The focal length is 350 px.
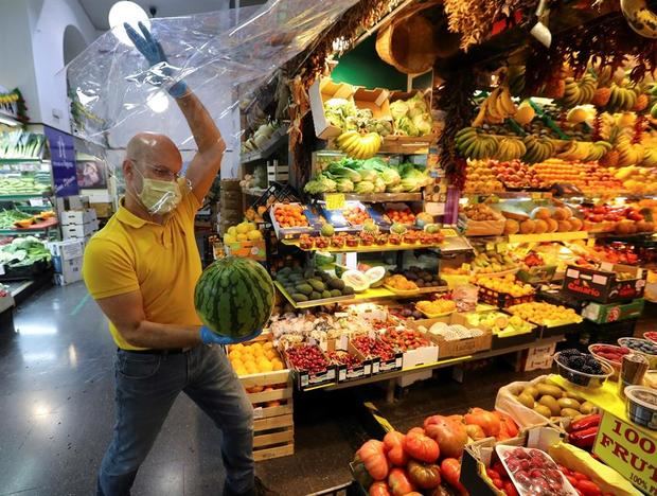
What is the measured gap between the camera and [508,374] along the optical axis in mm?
3650

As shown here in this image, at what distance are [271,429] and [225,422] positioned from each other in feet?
2.54

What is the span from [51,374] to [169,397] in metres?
2.73

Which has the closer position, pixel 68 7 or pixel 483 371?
pixel 483 371

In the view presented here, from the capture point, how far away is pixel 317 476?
7.80 ft

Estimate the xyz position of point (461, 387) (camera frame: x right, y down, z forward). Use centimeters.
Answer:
(128, 134, 340)

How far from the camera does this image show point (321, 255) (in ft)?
12.6

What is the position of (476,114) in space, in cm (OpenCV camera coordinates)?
(160, -144, 383)

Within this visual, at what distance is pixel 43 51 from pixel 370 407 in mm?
9264

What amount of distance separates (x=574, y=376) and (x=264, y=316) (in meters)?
1.27

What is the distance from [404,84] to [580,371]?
3673 mm

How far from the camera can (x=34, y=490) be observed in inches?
88.6

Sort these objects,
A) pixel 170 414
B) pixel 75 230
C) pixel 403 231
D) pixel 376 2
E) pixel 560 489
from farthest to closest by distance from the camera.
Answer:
pixel 75 230, pixel 403 231, pixel 170 414, pixel 376 2, pixel 560 489

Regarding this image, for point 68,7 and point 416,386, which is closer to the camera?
point 416,386

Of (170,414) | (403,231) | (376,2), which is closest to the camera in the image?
(376,2)

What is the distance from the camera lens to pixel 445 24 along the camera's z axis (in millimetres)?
3283

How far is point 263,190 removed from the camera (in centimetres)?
495

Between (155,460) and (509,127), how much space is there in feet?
15.3

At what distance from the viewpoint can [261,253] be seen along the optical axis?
3752mm

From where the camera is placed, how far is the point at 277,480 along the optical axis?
2338 millimetres

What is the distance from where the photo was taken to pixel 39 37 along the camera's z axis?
705cm

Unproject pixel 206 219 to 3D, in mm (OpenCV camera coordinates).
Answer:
(-3998, -917, 11539)

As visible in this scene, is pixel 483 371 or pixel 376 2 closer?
pixel 376 2
